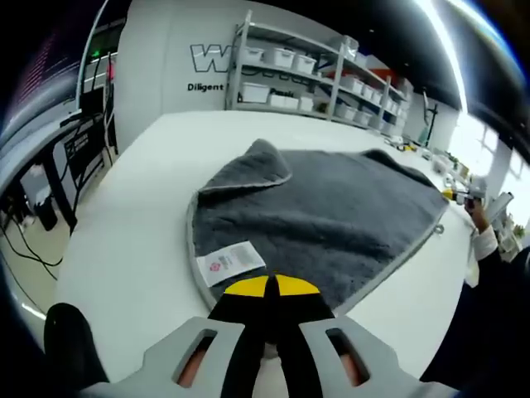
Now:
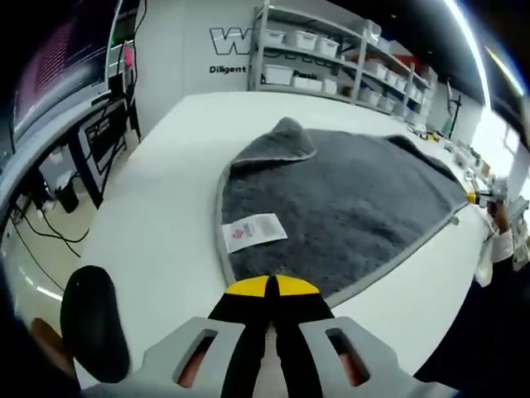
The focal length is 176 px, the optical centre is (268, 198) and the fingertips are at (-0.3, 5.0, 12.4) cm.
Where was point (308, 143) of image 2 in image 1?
[283, 166]
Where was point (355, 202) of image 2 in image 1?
[336, 223]
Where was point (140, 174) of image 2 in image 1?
[111, 202]
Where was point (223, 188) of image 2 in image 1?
[192, 218]
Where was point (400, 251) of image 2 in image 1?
[385, 266]
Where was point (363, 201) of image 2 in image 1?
[343, 222]
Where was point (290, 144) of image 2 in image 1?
[263, 169]
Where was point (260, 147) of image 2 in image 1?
[231, 173]
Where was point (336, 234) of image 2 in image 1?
[319, 257]
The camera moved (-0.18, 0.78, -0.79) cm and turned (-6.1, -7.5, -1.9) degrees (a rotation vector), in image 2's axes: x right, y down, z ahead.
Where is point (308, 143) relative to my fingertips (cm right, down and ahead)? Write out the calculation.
Match in image 1: (283, 166)
Lens distortion: small
With the camera's turn undone = (283, 166) rotated by (6.1, 7.5, 1.9) degrees = (309, 146)
Parallax in y = 146 - 143 = 3 px, too small to triangulate
Estimated depth: about 28.8 cm
Right of the camera: about 7.0 cm
Down from the camera: about -9.6 cm
Offset = (right, down, depth) - fingertips = (7.0, -9.6, 28.8) - (-0.3, 5.0, 12.4) = (7.3, -14.6, 16.4) cm
Is that point where the fingertips would close? no
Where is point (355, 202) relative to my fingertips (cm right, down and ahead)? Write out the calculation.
Match in image 1: (336, 223)
Lens distortion: small
With the camera's turn undone = (336, 223) rotated by (6.1, 7.5, 1.9) degrees = (363, 208)
Parallax in x = 363 - 355 = 8 px, too small to triangulate
Estimated depth: about 19.4 cm
Right of the camera: about 10.6 cm
Down from the camera: about 0.5 cm
Offset = (right, down, depth) - fingertips = (10.6, 0.5, 19.4) - (-0.3, 5.0, 12.4) = (10.9, -4.5, 7.0) cm
Is that point where the fingertips would close? no
